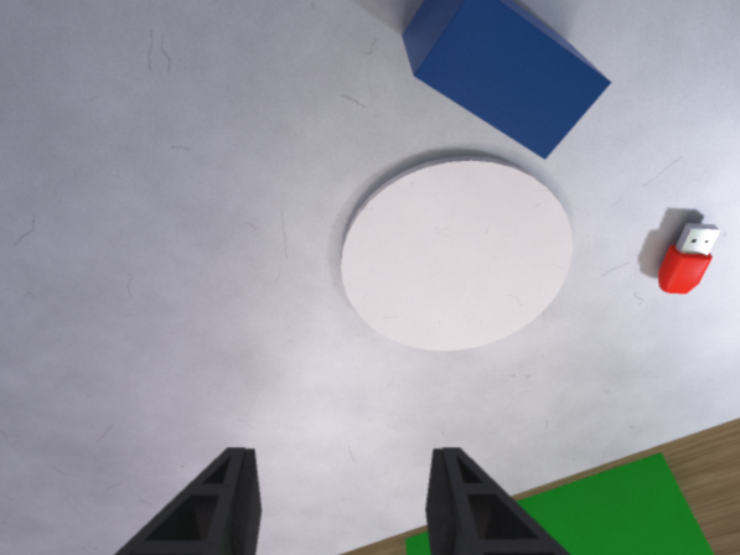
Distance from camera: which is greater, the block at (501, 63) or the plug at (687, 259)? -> The plug sits farther back.
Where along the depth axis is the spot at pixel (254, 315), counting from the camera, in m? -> Approximately 0.269 metres.
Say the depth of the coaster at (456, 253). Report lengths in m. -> I'd estimate 0.248 metres.
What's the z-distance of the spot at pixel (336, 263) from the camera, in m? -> The camera is 0.253 metres from the spot at pixel (336, 263).
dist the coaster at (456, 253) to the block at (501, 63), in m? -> Roughly 0.096 metres in a straight line.
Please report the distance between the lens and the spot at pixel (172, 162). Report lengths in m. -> That's 0.224 metres.
